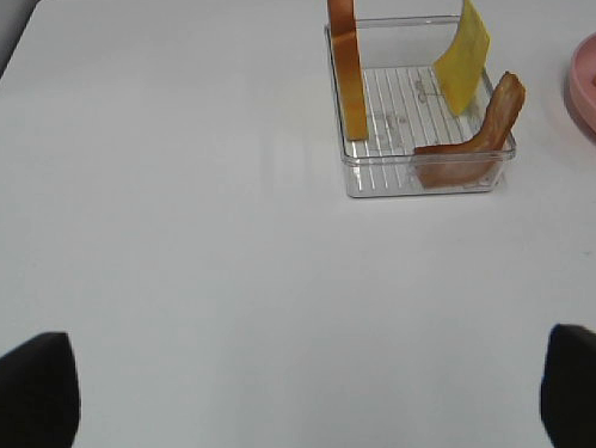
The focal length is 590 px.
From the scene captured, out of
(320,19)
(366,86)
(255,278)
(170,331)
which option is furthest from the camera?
(320,19)

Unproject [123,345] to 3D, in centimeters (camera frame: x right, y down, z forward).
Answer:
(-11.7, 8.1, 40.0)

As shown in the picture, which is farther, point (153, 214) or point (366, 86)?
point (366, 86)

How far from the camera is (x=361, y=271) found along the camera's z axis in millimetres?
435

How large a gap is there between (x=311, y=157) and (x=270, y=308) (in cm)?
15.6

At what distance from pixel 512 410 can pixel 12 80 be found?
535 millimetres

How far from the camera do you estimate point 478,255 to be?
0.443m

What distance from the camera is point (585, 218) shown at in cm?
46.3

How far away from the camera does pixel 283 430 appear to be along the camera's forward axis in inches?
14.18

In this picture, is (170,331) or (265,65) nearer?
(170,331)

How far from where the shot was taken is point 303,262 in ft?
1.448

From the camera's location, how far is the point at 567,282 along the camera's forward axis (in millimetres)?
425

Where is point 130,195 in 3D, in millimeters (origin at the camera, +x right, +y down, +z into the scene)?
(-137, -24, 487)

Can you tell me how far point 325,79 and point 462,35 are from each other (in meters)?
0.135

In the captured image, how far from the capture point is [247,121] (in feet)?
1.789

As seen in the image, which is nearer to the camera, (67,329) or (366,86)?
(67,329)

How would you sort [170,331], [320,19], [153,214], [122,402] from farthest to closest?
[320,19] → [153,214] → [170,331] → [122,402]

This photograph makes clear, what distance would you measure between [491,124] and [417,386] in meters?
0.226

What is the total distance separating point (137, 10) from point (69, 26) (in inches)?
2.96

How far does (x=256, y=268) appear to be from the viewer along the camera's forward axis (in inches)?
17.24

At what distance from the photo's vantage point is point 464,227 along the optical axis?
1.508ft

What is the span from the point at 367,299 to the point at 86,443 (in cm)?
20.1

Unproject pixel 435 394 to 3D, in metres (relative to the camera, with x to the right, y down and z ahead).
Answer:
(0.087, 0.108, 0.373)
